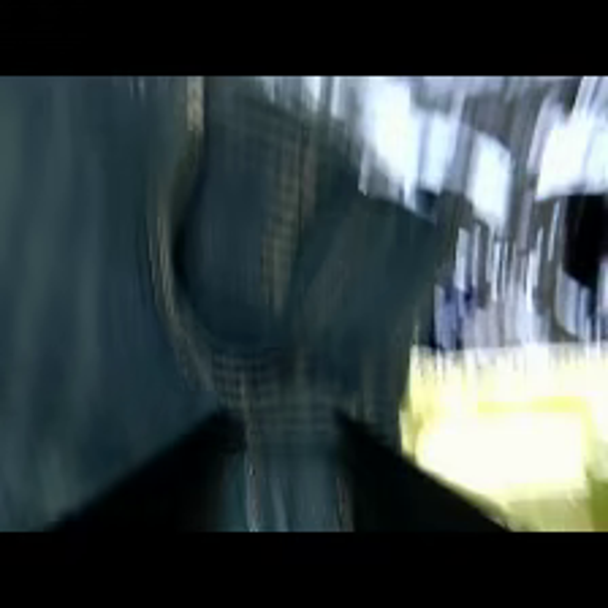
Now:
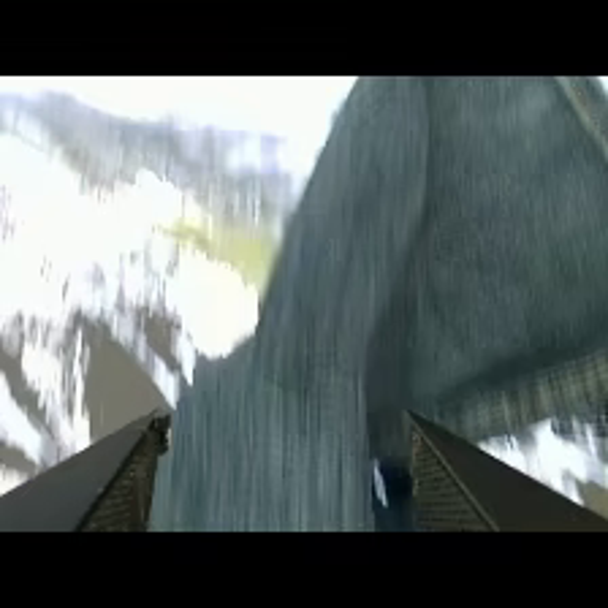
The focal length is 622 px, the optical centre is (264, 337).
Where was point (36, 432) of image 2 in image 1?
out of view
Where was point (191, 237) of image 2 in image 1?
out of view
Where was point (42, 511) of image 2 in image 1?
on the gripper
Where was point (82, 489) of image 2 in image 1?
on the gripper
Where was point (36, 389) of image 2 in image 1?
out of view
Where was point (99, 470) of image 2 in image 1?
on the gripper
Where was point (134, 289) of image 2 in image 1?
out of view
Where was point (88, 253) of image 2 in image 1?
out of view
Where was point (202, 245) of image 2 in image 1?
out of view
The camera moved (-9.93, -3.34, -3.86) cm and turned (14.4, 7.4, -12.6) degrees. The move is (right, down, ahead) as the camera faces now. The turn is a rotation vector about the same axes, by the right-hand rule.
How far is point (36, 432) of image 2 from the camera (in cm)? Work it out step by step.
Same point in image 1: out of view, so can't triangulate
Estimated depth ≈ 32.1 cm
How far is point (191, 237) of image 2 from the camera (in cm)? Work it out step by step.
Same point in image 1: out of view, so can't triangulate
Estimated depth ≈ 33.1 cm
